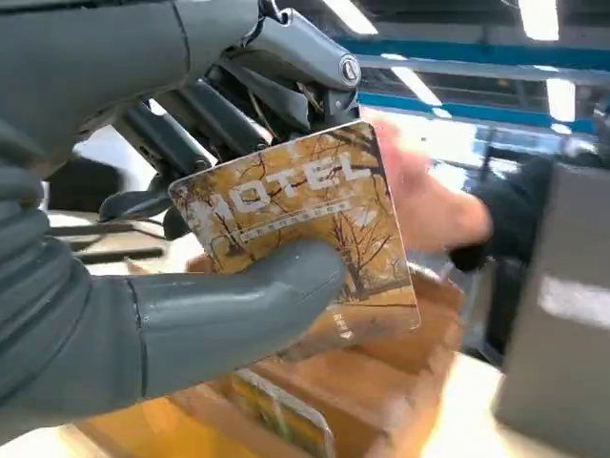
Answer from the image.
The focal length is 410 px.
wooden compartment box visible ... yes
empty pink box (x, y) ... empty pink box not visible
